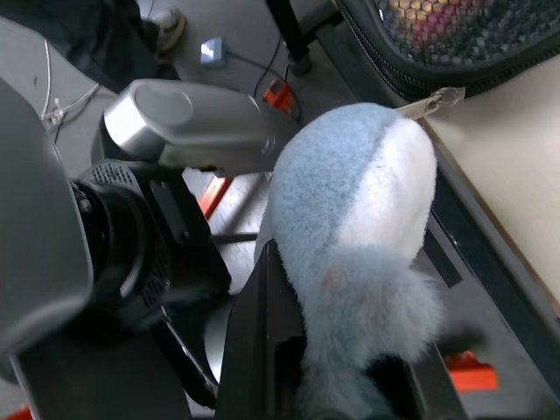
Let me know whether the surface at (236, 336) is farther from the camera than 0.1m.
A) No B) Yes
-> A
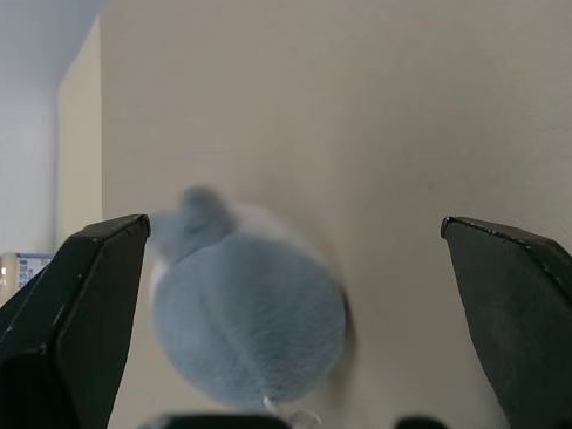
Let me know whether the matte desk located at (353, 49) is farther from the camera than 0.08m.
A) Yes B) No
-> A
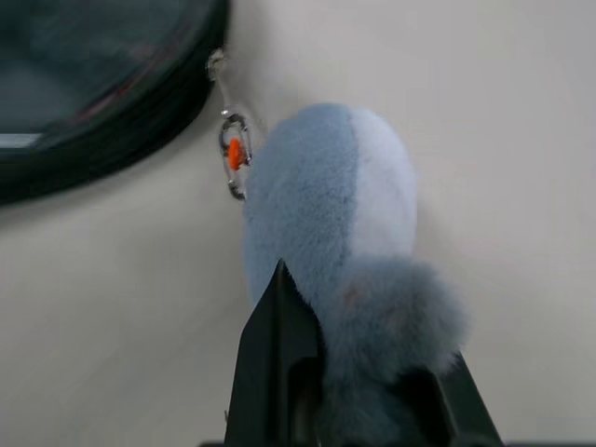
Let me know whether the blue-grey plush charm located at (326, 204) is farther from the camera than 0.06m.
A) Yes B) No
-> A
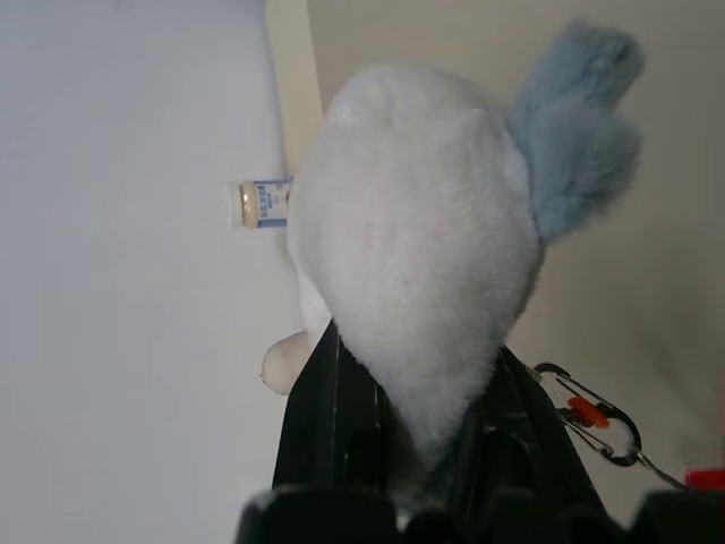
Let me know whether the fluffy white charm located at (420, 260) is farther from the camera than 0.036m.
A) Yes B) No
-> A
